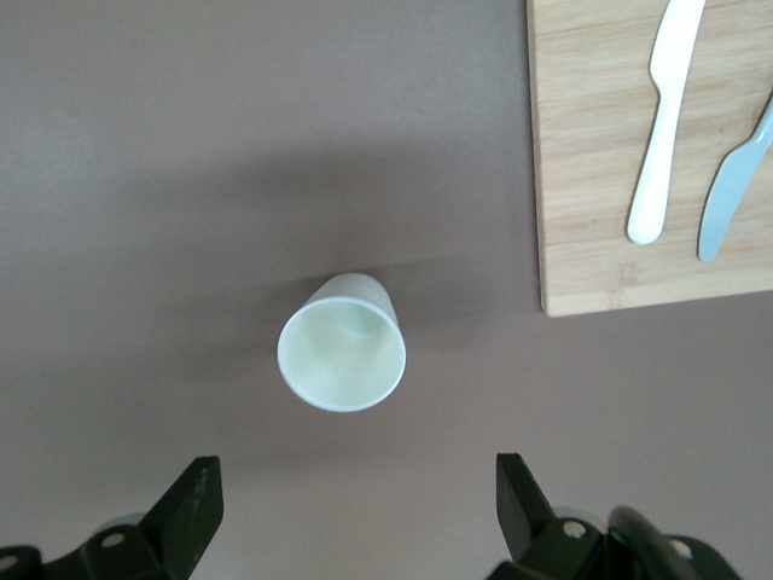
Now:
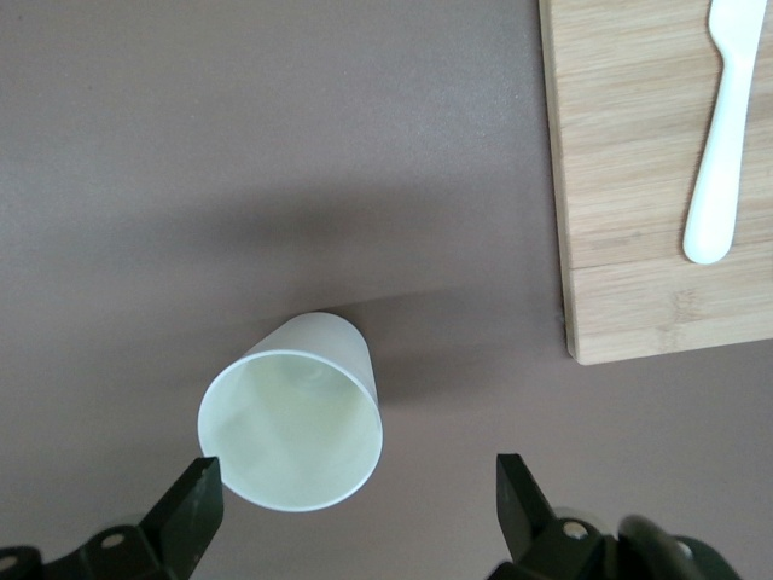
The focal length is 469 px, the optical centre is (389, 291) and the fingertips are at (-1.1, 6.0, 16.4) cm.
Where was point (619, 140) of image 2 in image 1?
[583, 150]
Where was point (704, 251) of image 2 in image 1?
[642, 235]
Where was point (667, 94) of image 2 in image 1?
[619, 118]
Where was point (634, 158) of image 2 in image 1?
[594, 164]
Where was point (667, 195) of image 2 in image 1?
[617, 191]
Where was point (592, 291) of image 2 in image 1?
[560, 262]
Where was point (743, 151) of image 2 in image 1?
[672, 162]
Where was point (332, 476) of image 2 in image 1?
[366, 388]
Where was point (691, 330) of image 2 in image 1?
[632, 292]
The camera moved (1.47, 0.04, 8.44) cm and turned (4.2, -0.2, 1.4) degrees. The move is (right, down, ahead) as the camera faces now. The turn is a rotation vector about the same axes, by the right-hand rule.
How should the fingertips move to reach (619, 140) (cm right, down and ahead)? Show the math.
Same point in image 1: (583, 150)
Lens distortion: small
With the camera's turn undone = (583, 150) rotated by (-4.2, 0.2, -1.4) degrees = (578, 182)
Parallax in y = 182 - 140 = 42 px
Pixels from centre = 182 - 291 = -109 px
Depth = (focal length * move down - pixels from centre * move ahead) / parallax = (469 * 0.04 - (-109) * 8.44) / 42 = (18.76 - (-919.96)) / 42 = 938.72 / 42 = 22.4 cm
Right of the camera = (x - centre x) * depth / focal length = (619 - 389) * 22.4 / 469 = 11.0 cm
Down from the camera = (y - centre y) * depth / focal length = (140 - 291) * 22.4 / 469 = -7.2 cm
Offset = (right, down, depth) - fingertips = (11.0, -7.2, 22.4) - (-1.1, 6.0, 16.4) = (12.1, -13.2, 6.0) cm
Would closing now pinch that exact spot? no
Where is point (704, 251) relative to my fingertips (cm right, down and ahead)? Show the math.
Same point in image 1: (642, 235)
Lens distortion: small
With the camera's turn undone = (642, 235) rotated by (-4.2, 0.2, -1.4) degrees = (641, 263)
Parallax in x = 641 - 704 = -63 px
Pixels from centre = 641 - 389 = 252 px
Depth = (focal length * move right - pixels from centre * move ahead) / parallax = (469 * 1.47 - 252 * 8.44) / (-63) = (689.43 - 2126.88) / (-63) = -1437.45 / (-63) = 22.8 cm
Right of the camera ≈ 15.5 cm
Down from the camera ≈ -2.0 cm
Offset = (right, down, depth) - fingertips = (15.5, -2.0, 22.8) - (-1.1, 6.0, 16.4) = (16.6, -8.0, 6.4) cm
Would closing now pinch that exact spot? no
